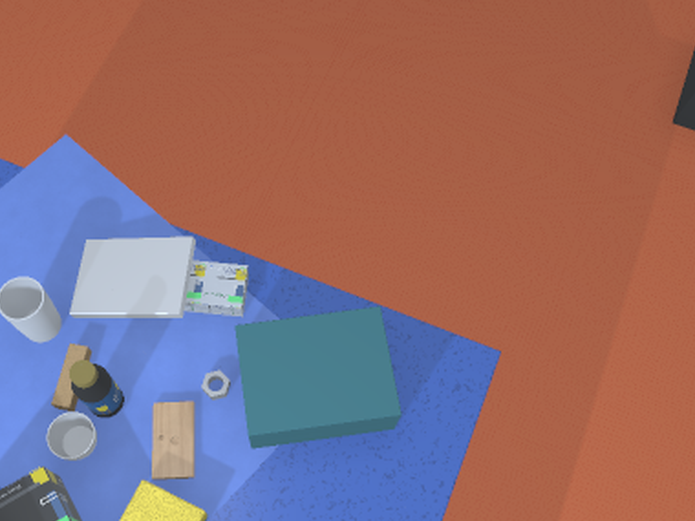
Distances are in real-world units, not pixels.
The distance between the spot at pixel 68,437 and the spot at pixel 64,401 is 1.8 inches.
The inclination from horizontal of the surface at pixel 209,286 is 0 degrees.
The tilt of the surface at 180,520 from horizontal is 0 degrees.
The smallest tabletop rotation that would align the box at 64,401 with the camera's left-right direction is 81 degrees.
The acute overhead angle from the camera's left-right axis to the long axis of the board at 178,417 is 86 degrees.
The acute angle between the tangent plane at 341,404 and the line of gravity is 90 degrees.
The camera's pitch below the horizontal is 64 degrees.
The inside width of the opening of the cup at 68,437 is 2.2 inches.
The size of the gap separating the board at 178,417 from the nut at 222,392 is 0.7 inches.
